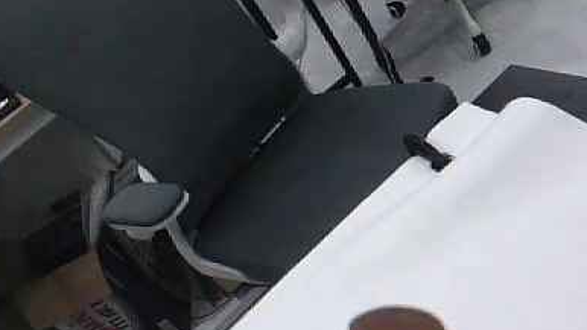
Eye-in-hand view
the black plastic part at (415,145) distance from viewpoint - 77.1cm.
